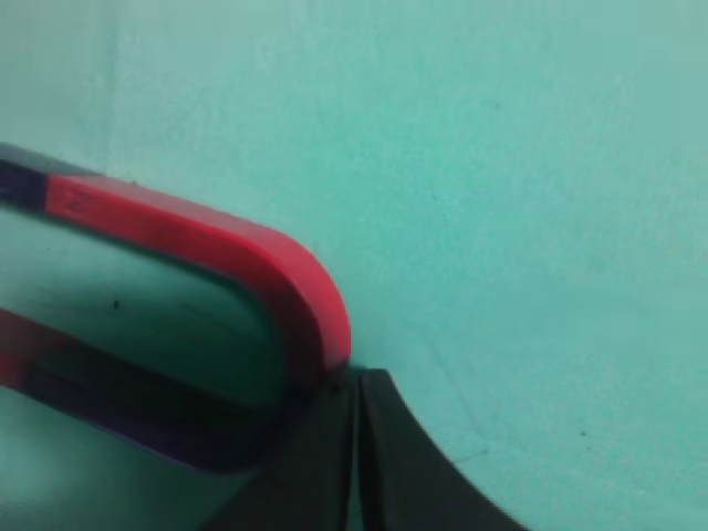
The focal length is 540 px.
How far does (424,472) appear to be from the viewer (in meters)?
0.074

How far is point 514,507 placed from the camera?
113 mm

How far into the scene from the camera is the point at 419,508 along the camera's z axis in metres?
0.066

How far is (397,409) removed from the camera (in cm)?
9.2

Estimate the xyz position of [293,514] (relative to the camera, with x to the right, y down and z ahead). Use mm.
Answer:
(-7, 32, 65)

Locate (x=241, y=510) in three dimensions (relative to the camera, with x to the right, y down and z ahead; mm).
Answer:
(-14, 32, 66)

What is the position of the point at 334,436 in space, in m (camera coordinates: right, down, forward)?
(-0.003, 0.030, 0.084)

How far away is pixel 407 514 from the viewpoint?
64 millimetres

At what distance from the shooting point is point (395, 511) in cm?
6.5

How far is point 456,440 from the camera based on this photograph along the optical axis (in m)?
0.115

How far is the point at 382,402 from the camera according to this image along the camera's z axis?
0.094 meters

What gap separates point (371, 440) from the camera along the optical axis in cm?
8.4
